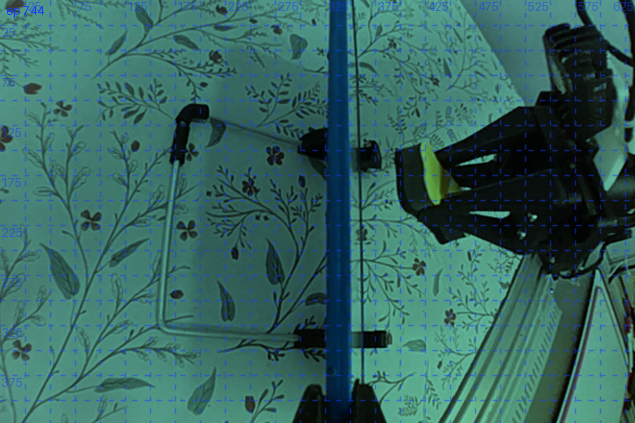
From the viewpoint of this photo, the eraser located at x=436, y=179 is 21.9 centimeters away.
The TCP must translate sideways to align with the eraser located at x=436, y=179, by 5.3 centimeters right.
